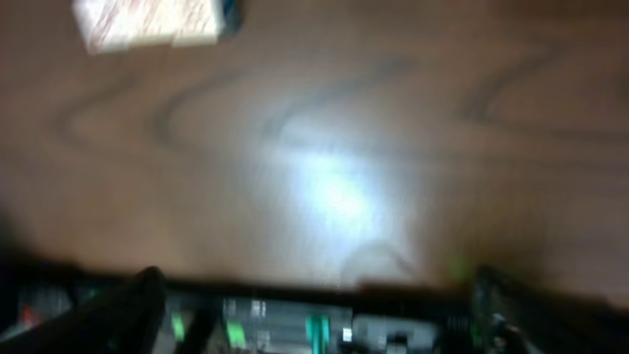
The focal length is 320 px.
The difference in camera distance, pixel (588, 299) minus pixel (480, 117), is 4 centimeters.
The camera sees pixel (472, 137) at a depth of 21 centimeters.
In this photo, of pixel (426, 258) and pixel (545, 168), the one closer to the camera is pixel (545, 168).
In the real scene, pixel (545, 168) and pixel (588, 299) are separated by 12 centimeters, point to point.
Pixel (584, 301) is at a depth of 25 centimeters.
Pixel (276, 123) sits 23 centimeters from the camera.
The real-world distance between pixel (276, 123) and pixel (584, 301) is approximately 28 centimeters.
